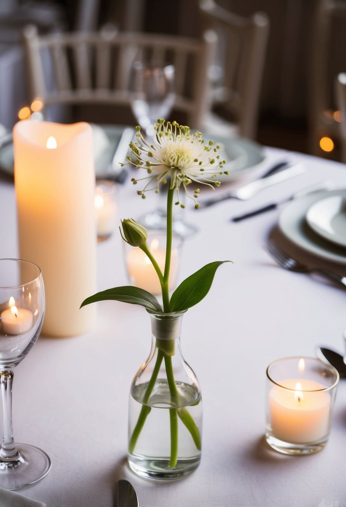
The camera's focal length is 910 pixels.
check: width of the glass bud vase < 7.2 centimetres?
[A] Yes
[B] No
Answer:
A
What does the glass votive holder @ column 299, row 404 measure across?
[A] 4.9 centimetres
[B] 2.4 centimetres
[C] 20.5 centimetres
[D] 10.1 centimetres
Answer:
A
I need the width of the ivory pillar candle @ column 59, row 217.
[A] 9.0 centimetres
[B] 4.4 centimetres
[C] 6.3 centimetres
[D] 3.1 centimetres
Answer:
C
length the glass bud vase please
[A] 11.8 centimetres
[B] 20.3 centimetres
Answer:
A
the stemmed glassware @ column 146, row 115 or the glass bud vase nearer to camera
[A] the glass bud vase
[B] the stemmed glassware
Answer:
A
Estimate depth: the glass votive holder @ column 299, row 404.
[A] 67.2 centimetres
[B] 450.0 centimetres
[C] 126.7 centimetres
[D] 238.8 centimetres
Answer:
A
